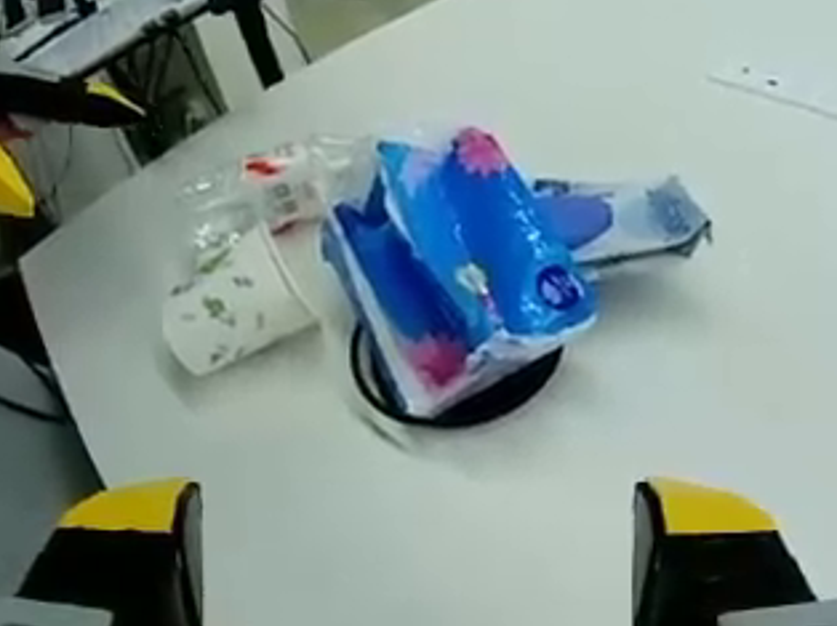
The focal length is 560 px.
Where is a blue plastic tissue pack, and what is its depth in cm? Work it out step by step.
Pixel: (462, 281)
Endpoints: (356, 306), (538, 205)
Span in pixels = sqrt((538 - 356)**2 + (306 - 205)**2) = 208 px
Real span ~ 10.8 cm
Depth = focal length * real span / span in pixels = 560 * 10.8 / 208 = 29.1 cm
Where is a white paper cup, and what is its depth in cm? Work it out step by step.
Pixel: (243, 305)
Endpoints: (206, 266), (253, 353)
Span in pixels = sqrt((253 - 206)**2 + (353 - 266)**2) = 99 px
Real span ~ 5.6 cm
Depth = focal length * real span / span in pixels = 560 * 5.6 / 99 = 31.7 cm
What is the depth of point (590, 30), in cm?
59.5
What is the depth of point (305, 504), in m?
0.248
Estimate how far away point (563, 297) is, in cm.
25.3
